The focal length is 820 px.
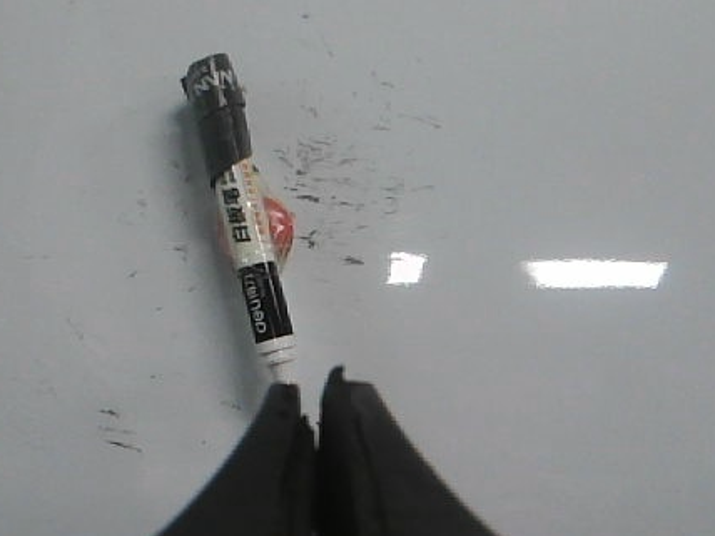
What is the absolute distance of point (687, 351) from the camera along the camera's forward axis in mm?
336

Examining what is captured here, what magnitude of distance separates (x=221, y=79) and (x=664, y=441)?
223 millimetres

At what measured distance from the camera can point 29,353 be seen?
1.041ft

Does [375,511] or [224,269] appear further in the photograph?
[224,269]

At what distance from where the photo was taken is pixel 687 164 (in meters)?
0.338

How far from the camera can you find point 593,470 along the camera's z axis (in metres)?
0.334

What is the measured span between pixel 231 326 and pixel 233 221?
0.047m

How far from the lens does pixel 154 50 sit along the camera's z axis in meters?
0.326

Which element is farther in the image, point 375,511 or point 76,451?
point 76,451

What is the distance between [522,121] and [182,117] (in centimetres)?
13.6

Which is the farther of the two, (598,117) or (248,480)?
(598,117)

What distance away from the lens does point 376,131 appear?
328 millimetres

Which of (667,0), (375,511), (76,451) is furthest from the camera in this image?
(667,0)

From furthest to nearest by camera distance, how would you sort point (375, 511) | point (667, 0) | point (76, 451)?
point (667, 0) → point (76, 451) → point (375, 511)

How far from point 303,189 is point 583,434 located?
0.490ft

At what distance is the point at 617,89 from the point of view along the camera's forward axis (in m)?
0.336

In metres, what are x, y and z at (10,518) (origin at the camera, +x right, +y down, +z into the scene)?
(-0.134, 0.097, 0.315)

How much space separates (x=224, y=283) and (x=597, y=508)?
0.173m

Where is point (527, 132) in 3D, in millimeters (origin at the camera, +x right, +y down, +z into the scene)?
(68, -55, 332)

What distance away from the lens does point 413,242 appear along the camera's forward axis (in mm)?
326

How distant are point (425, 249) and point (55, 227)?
0.480ft

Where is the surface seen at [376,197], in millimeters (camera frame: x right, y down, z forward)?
(8, -28, 326)

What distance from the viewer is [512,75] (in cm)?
33.3
